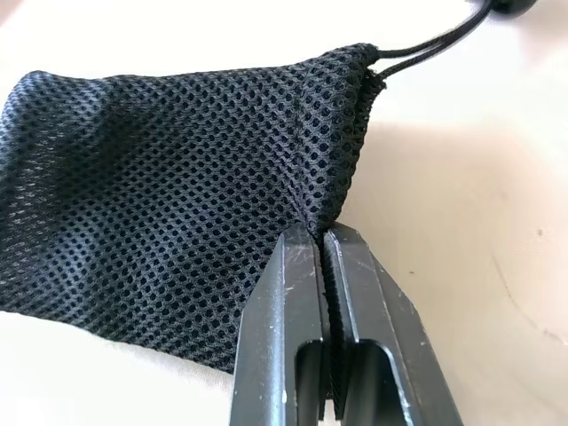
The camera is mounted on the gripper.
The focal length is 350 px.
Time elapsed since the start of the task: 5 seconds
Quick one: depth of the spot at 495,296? ~9.8cm
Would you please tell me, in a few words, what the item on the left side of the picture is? A black mesh drawstring pouch.
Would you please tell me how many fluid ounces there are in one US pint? There are 16 US fluid ounces in one US pint.
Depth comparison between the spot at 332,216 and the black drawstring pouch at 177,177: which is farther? The black drawstring pouch at 177,177
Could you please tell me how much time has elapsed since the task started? 5 seconds have elapsed since the task started.
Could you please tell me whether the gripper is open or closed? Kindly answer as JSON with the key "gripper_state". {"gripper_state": "closed"}
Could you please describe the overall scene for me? A dark mesh pouch with a cord at its upper right lies over a pale, brightly lit surface. Two dark gripper fingers reach up from the bottom of the picture and pinch the pouch's edge between them.
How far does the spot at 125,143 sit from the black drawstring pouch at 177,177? ~2.4cm
